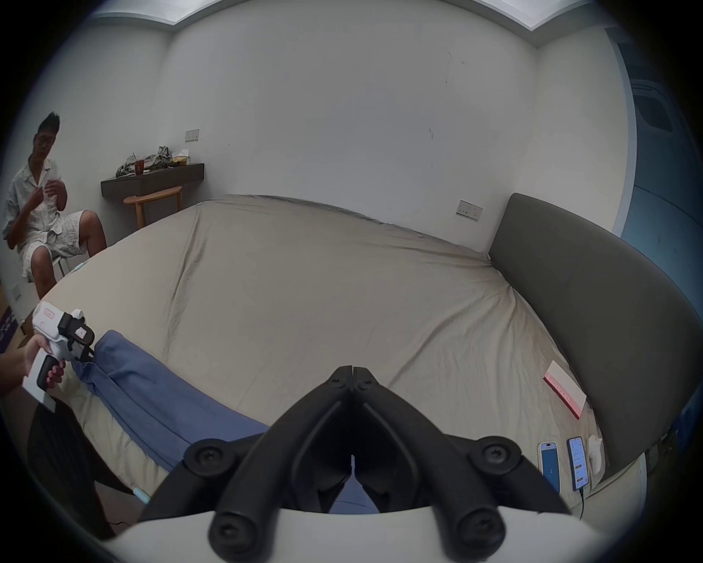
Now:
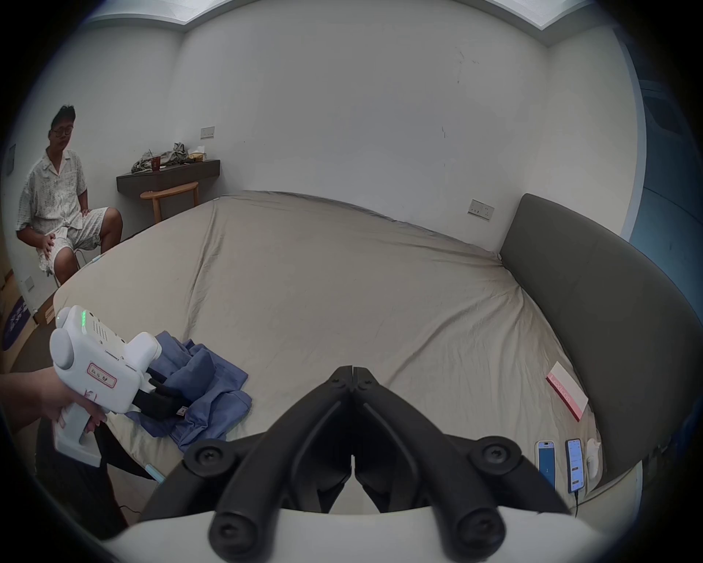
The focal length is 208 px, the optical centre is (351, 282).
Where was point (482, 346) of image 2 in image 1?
[477, 349]
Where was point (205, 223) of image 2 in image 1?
[187, 228]
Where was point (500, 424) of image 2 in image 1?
[500, 426]
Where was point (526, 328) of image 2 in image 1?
[520, 328]
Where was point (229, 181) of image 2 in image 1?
[213, 184]
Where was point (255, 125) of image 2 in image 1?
[240, 127]
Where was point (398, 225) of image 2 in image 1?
[386, 227]
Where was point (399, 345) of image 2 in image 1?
[392, 353]
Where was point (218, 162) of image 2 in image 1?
[202, 165]
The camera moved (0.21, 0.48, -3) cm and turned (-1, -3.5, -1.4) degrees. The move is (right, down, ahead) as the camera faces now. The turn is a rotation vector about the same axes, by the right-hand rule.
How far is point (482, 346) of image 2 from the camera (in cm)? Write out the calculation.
Match in image 1: (477, 349)
Lens distortion: too large to triangulate
Depth by eye ≈ 49.4 cm
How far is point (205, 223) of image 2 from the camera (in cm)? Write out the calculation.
Match in image 1: (187, 228)
Lens distortion: too large to triangulate
Depth by eye ≈ 81.5 cm
